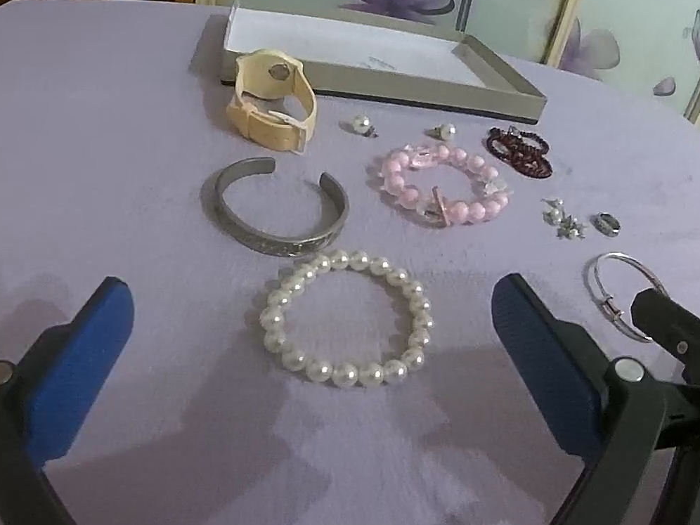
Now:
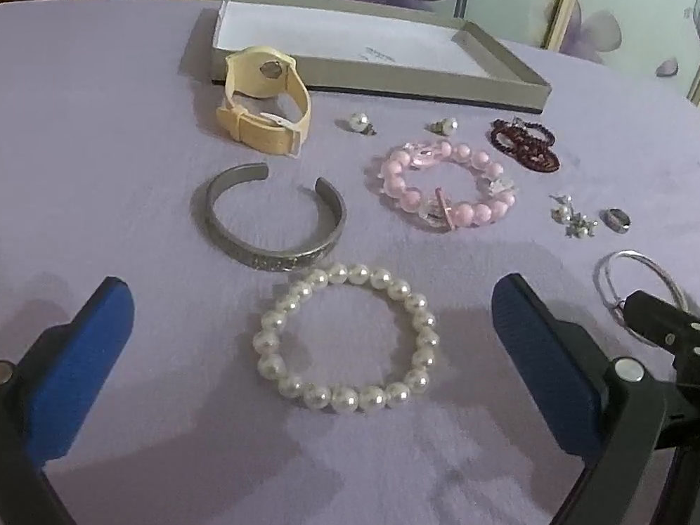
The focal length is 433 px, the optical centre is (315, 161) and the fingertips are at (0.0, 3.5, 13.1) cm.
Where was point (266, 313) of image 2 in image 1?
[273, 292]
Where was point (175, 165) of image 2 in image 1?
[183, 159]
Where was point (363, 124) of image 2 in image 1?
[365, 127]
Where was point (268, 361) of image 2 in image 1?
[273, 336]
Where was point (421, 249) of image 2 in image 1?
[418, 242]
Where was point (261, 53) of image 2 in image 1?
[270, 55]
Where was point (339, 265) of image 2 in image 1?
[342, 252]
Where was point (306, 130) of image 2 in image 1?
[312, 129]
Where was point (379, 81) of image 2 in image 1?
[382, 87]
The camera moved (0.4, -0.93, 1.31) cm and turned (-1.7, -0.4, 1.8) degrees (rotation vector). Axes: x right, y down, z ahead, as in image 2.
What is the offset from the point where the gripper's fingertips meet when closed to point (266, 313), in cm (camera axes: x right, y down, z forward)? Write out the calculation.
In image 1: (273, 292)
Lens distortion: small
Corrected for the turn = (273, 292) rotated by (1.7, 0.4, -1.8) degrees = (280, 279)
Parallax in y = 279 - 313 = -34 px
Pixels from centre = 279 - 161 = 118 px
Depth = (focal length × move down - pixels from centre × move ahead) / parallax = (433 × (-0.93) - 118 × 1.31) / (-34) = (-402.69 - 154.58) / (-34) = -557.27 / (-34) = 16.4 cm
Right of the camera ≈ -2.0 cm
Down from the camera ≈ 6.0 cm
From the fingertips = (right, down, depth) - fingertips = (-2.0, 6.0, 16.4) - (0.0, 3.5, 13.1) = (-2.0, 2.5, 3.3) cm
Between the fingers? no
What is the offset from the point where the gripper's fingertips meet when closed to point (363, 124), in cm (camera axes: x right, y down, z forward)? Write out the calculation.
In image 1: (365, 127)
Lens distortion: small
Corrected for the turn = (365, 127) rotated by (1.7, 0.4, -1.8) degrees = (367, 112)
Parallax in y = 112 - 124 = -12 px
Pixels from centre = 112 - 161 = -49 px
Depth = (focal length × move down - pixels from centre × move ahead) / parallax = (433 × (-0.93) - (-49) × 1.31) / (-12) = (-402.69 - (-64.19)) / (-12) = -338.5 / (-12) = 28.2 cm
Right of the camera = (x - centre x) × depth / focal length = (363 - 315) × 28.2 / 433 = 3.1 cm
Down from the camera = (y - centre y) × depth / focal length = (124 - 161) × 28.2 / 433 = -2.4 cm
From the fingertips = (right, down, depth) - fingertips = (3.1, -2.4, 28.2) - (0.0, 3.5, 13.1) = (3.1, -5.9, 15.1) cm
Between the fingers? no
